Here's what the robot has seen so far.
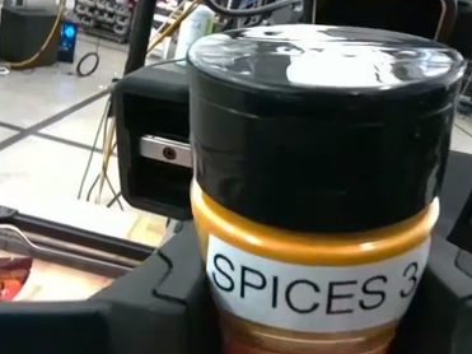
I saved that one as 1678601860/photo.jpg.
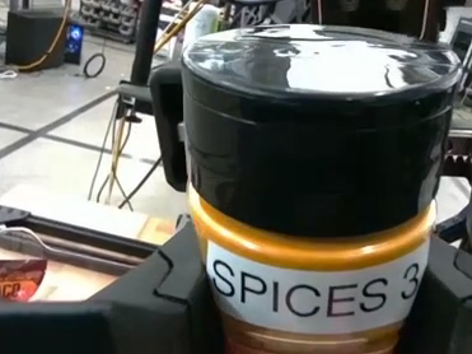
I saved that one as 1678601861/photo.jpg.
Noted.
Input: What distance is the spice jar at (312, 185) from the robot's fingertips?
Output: 5.9 centimetres in a straight line.
